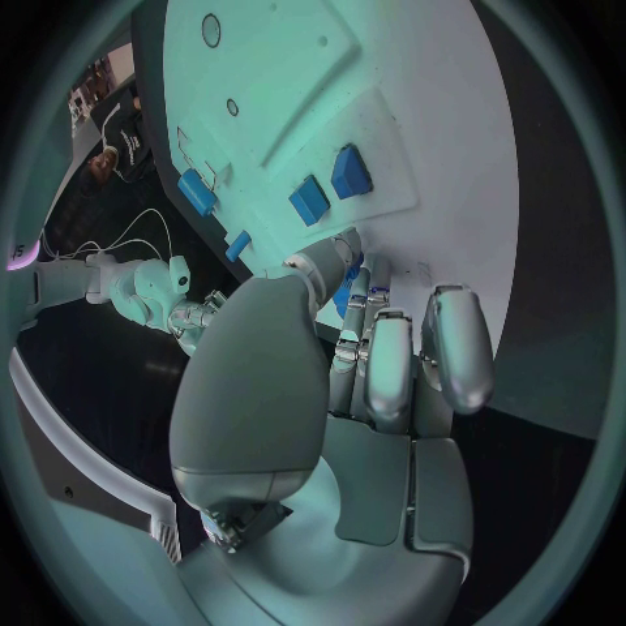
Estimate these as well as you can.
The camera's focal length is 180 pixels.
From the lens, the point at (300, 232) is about 176 mm away.
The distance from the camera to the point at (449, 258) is 96 mm.
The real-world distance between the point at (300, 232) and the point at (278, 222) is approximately 32 mm.
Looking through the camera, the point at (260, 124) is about 93 mm away.
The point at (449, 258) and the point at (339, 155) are 85 mm apart.
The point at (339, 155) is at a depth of 79 mm.
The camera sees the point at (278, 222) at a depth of 187 mm.
